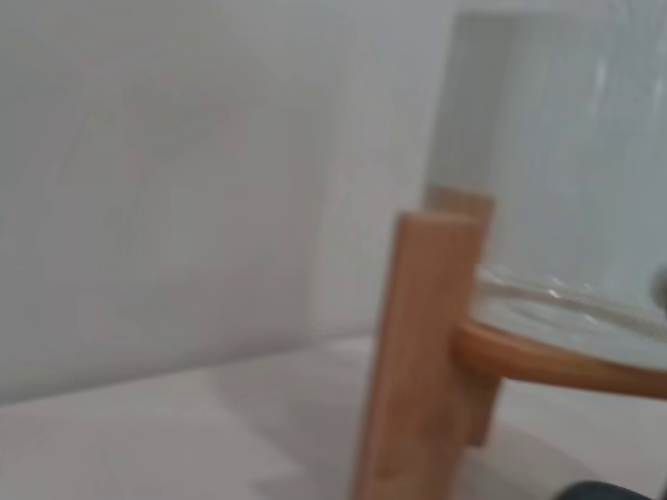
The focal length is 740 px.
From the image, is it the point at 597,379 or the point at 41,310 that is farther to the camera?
the point at 41,310

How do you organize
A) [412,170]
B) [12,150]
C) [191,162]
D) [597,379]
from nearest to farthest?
1. [597,379]
2. [12,150]
3. [191,162]
4. [412,170]

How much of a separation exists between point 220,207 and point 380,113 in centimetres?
15.0

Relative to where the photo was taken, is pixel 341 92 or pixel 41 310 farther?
pixel 341 92

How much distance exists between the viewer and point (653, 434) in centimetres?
49.6

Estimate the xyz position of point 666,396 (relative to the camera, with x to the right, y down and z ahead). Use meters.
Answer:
(0.122, 0.054, 0.277)

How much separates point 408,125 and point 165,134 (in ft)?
0.706

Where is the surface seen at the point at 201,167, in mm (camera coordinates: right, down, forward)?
(-77, -48, 428)

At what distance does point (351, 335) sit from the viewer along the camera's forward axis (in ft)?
1.878

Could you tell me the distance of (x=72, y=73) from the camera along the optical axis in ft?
1.164

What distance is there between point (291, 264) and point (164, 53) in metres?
0.176

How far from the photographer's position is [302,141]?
48.0cm

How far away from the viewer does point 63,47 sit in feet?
1.141

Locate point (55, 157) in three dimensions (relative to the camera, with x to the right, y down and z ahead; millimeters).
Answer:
(-137, -45, 362)

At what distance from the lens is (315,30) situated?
0.458 m

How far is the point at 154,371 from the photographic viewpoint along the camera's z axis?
0.447 metres

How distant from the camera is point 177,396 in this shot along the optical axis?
410 mm

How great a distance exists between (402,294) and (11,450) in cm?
19.2

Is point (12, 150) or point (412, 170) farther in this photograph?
point (412, 170)

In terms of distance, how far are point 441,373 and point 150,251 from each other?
0.660 feet

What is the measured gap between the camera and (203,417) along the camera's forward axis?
392 mm

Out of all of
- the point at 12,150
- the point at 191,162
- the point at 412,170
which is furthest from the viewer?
the point at 412,170

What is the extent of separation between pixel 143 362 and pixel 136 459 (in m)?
0.106
